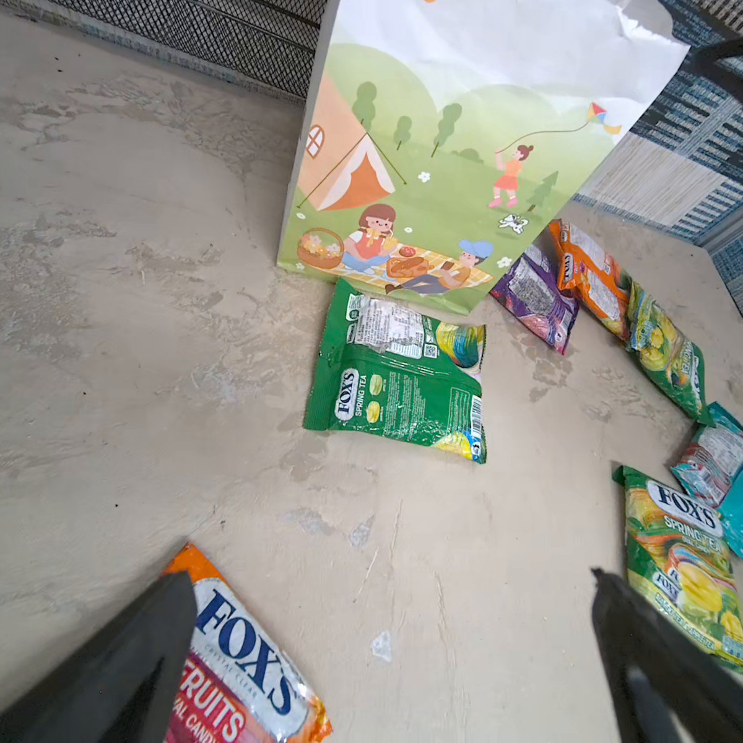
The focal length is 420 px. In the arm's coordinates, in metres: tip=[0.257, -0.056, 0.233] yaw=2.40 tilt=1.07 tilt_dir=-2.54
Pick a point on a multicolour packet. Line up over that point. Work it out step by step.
Multicolour packet: pixel (243, 698)
Where the gripper would land: (263, 626)
Error right in the image ≈ -0.008 m
Error up in the image ≈ -0.032 m
Image right, in the arm's axes = (cos(yaw), sin(yaw)) = (cos(2.40), sin(2.40)) = (-0.737, 0.675)
Image up, in the arm's axes = (-sin(yaw), cos(yaw)) = (-0.675, -0.737)
Move = error right * image right + error up * image up = -0.008 * (-0.737, 0.675) + (-0.032) * (-0.675, -0.737) = (0.027, 0.018) m
New position = tip + move = (0.257, -0.056) + (0.027, 0.018) = (0.284, -0.038) m
Length of the move = sqrt(0.027^2 + 0.018^2) = 0.032 m
Lined up to begin with (within 0.02 m)? 0.032 >= 0.02, so no
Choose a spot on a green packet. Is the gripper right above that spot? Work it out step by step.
Green packet: pixel (399, 362)
Where the gripper would land: (263, 626)
Error right in the image ≈ 0.089 m
Error up in the image ≈ 0.189 m
Image right, in the arm's axes = (cos(yaw), sin(yaw)) = (cos(2.40), sin(2.40)) = (-0.737, 0.675)
Image up, in the arm's axes = (-sin(yaw), cos(yaw)) = (-0.675, -0.737)
Move = error right * image right + error up * image up = 0.089 * (-0.737, 0.675) + 0.189 * (-0.675, -0.737) = (-0.193, -0.079) m
New position = tip + move = (0.257, -0.056) + (-0.193, -0.079) = (0.064, -0.135) m
Length of the move = sqrt((-0.193)^2 + (-0.079)^2) = 0.209 m
Lined up (within 0.02 m)? 0.209 >= 0.02, so no
